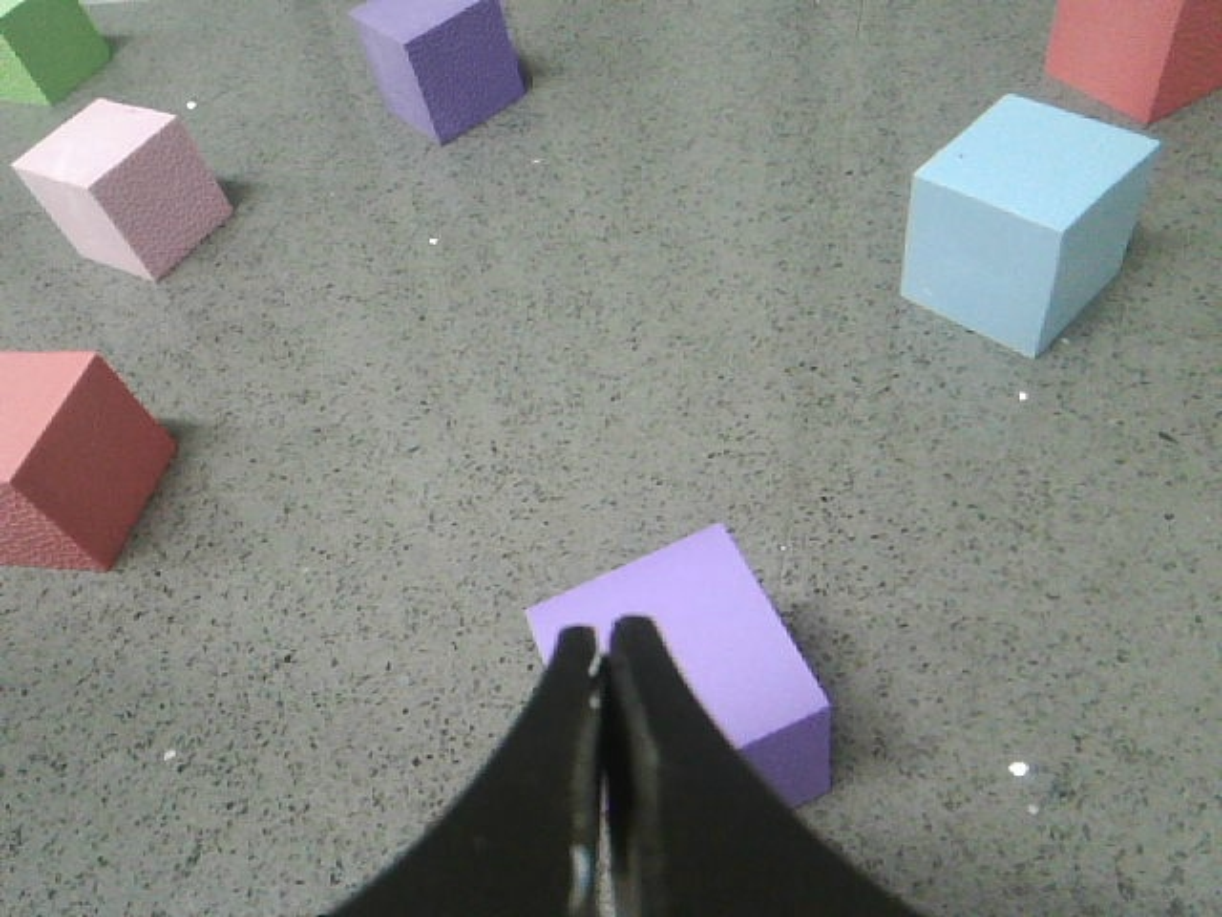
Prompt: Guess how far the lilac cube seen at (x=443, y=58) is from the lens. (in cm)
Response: 49.1 centimeters.

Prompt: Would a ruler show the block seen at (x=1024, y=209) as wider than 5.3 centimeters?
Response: yes

